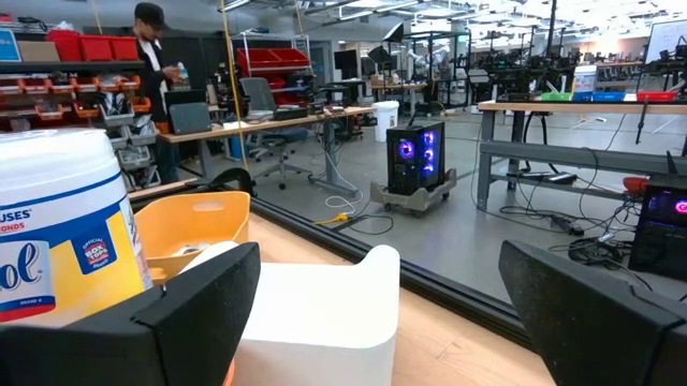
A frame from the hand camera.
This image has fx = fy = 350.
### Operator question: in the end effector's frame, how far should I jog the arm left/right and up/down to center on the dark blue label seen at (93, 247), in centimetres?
13.2 cm to the left and 2.7 cm down

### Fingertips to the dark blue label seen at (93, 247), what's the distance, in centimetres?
Around 14.4 cm

